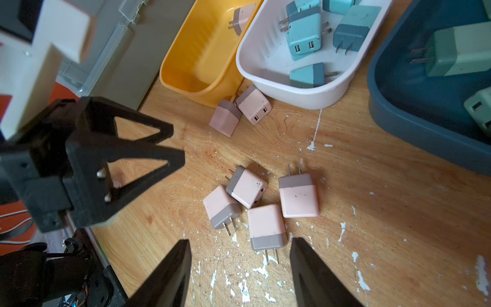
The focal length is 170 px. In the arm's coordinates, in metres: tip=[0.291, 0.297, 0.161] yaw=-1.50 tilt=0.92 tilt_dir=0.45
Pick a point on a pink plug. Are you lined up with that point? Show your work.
Pink plug: at (266, 226)
Where the gripper would land if lowered straight down: (289, 233)
Error right in the picture ≈ -0.023 m
Error up in the picture ≈ 0.008 m
Picture right, in the arm's axes = (cos(yaw), sin(yaw)) = (cos(-1.50), sin(-1.50)) = (0.071, -0.997)
Picture up, in the arm's axes = (-sin(yaw), cos(yaw)) = (0.997, 0.071)
Move = error right × picture right + error up × picture up = -0.023 × (0.071, -0.997) + 0.008 × (0.997, 0.071) = (0.006, 0.023) m
Target = tip + move = (0.291, 0.297) + (0.006, 0.023) = (0.297, 0.320) m
Distance to move = √(0.006² + 0.023²) = 0.024 m
Lined up (within 0.02 m)? 0.024 ≥ 0.02, so no
